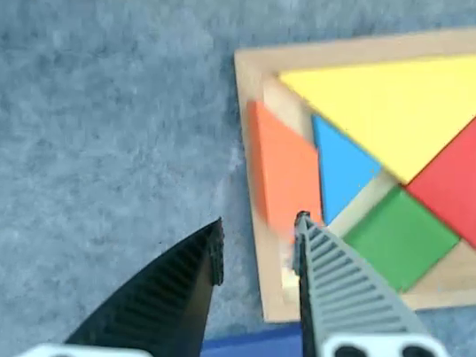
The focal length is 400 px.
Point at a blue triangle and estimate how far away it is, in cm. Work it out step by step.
Location: (347, 167)
Edge pixels: (320, 170), (378, 163)
Size in pixels = sqrt((378 - 320)**2 + (170 - 163)**2) = 58 px
Physical size ~ 2.3 cm
Depth = focal length * physical size / size in pixels = 400 * 2.3 / 58 = 15.9 cm
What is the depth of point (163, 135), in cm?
16.6
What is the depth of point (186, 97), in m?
0.163
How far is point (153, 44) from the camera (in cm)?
15.8
